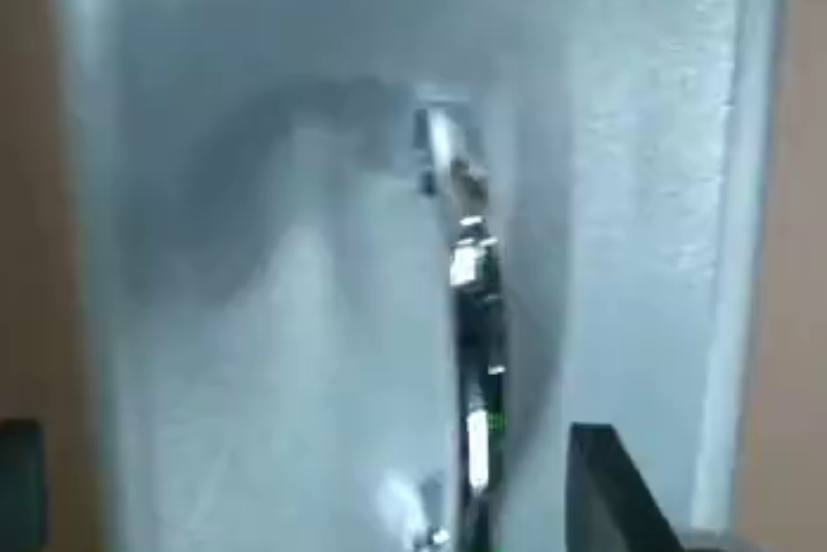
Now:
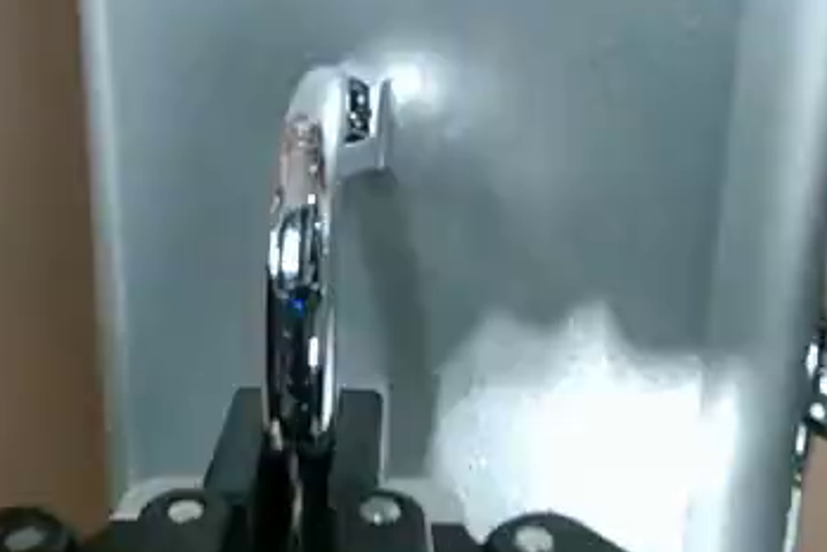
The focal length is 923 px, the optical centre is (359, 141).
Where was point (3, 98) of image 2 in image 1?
out of view
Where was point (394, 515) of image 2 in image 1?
on the gripper
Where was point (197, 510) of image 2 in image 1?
on the gripper
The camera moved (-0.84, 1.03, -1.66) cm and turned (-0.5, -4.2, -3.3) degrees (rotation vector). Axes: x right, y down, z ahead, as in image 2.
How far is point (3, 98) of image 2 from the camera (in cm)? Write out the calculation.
Match in image 1: out of view, so can't triangulate
Depth by eye ≈ 36.8 cm
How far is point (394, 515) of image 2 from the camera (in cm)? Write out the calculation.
Match in image 1: it moves with the camera, so can't triangulate
Depth by eye ≈ 10.7 cm
